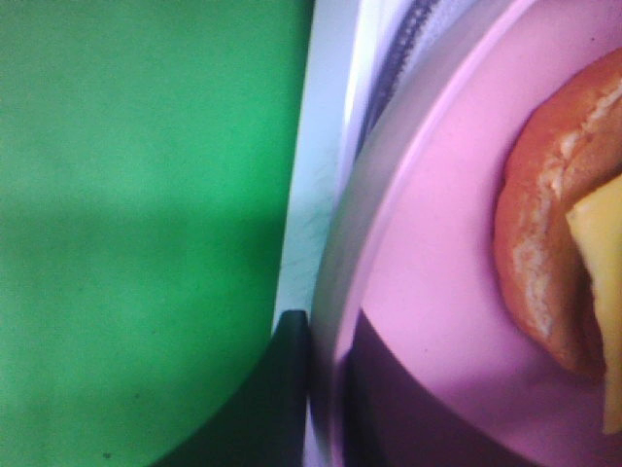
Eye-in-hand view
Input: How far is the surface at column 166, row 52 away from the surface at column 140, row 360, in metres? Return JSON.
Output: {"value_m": 0.111}
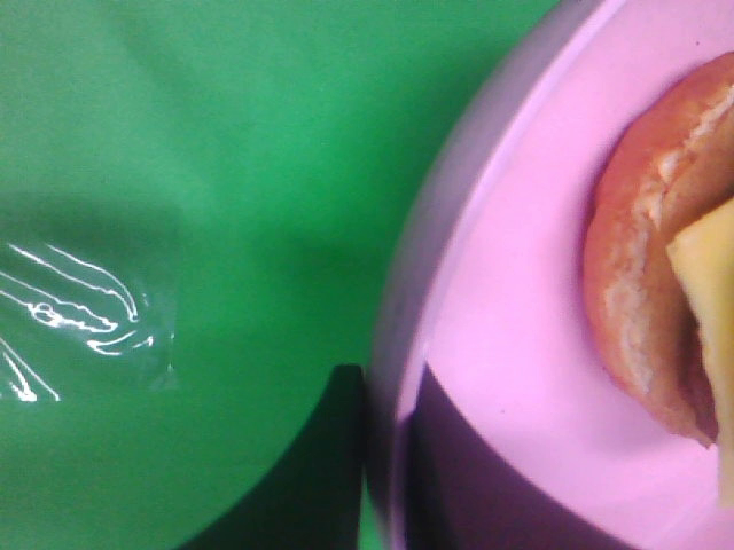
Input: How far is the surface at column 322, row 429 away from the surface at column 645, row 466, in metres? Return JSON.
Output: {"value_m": 0.118}
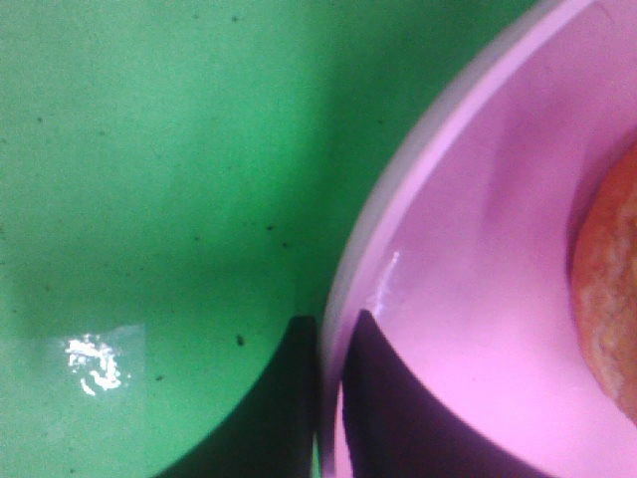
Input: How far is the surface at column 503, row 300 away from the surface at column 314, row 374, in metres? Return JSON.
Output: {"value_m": 0.059}
